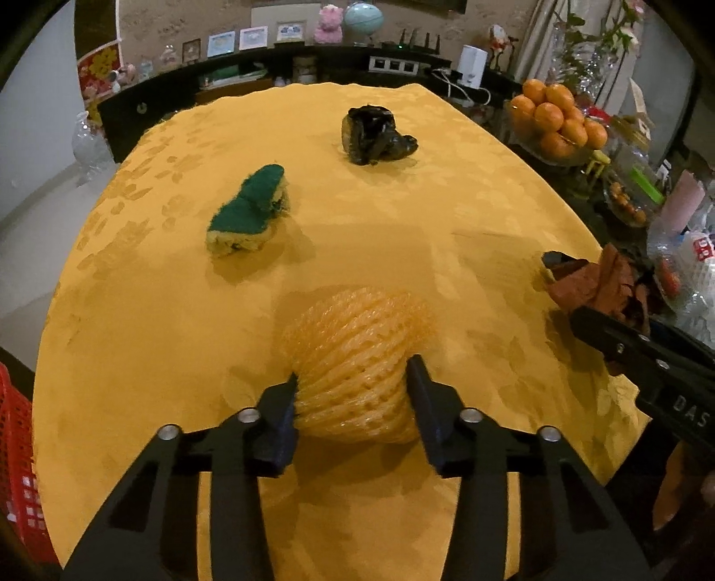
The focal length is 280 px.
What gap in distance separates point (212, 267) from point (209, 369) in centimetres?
6.7

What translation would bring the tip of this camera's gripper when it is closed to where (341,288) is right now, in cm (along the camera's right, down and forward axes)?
(-0.9, -4.0, 2.5)

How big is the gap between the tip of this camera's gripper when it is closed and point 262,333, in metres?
0.05

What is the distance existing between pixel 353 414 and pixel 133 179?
0.33 metres

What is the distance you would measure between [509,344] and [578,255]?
0.478ft

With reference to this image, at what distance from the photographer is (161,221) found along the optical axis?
0.18 m

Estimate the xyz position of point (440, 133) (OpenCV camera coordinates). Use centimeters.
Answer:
(11.3, -22.4, 31.7)

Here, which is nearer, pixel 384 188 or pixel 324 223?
pixel 324 223

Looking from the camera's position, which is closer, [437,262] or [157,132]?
[437,262]

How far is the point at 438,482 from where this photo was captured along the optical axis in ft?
0.33

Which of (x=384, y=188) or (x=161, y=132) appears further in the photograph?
(x=161, y=132)

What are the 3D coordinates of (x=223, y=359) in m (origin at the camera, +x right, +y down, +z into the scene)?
(-0.067, 0.031, 0.124)

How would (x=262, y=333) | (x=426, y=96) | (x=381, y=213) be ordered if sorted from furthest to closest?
(x=426, y=96) → (x=381, y=213) → (x=262, y=333)

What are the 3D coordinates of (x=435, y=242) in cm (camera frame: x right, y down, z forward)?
(5.4, -3.9, 18.6)

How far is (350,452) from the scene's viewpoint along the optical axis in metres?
0.11

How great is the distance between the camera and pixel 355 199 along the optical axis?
0.20 meters

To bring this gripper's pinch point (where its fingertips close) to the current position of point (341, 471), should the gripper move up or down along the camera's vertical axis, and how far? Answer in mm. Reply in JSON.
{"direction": "down", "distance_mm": 40}

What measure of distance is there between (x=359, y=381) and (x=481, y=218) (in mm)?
181

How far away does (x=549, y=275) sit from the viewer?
0.593ft

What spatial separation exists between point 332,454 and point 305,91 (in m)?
0.54

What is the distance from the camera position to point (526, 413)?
0.12 m

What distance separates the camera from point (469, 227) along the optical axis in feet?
0.66

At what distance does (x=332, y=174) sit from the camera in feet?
0.73

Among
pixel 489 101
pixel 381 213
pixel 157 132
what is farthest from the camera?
pixel 489 101

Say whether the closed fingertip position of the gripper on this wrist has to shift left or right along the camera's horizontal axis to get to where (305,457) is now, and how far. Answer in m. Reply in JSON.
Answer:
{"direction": "left", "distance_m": 0.022}

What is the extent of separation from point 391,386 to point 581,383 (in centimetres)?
14.0

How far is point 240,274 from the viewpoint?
0.15 metres
